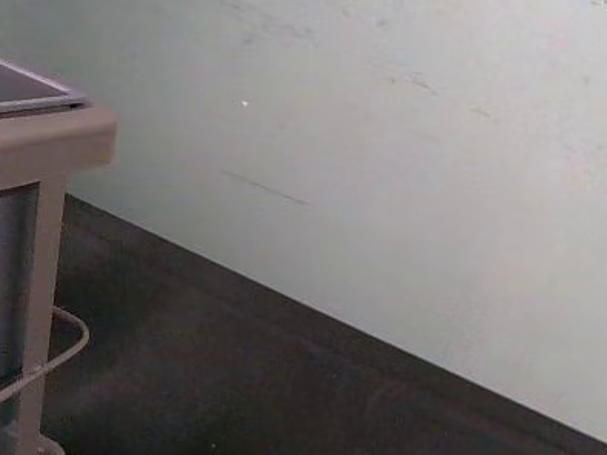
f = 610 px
Need to know the nearer one: the surface at [309, 119] or the surface at [504, 20].
Answer: The surface at [504, 20].
i need the depth for the surface at [85, 53]
I need it in centimetres.
Answer: About 80.2cm.
What is the distance between the camera and the surface at [381, 11], in centimetres?
Answer: About 65.1cm.
Depth-wise, the surface at [125, 322] or the surface at [597, 156]: which comes first?
Answer: The surface at [125, 322].
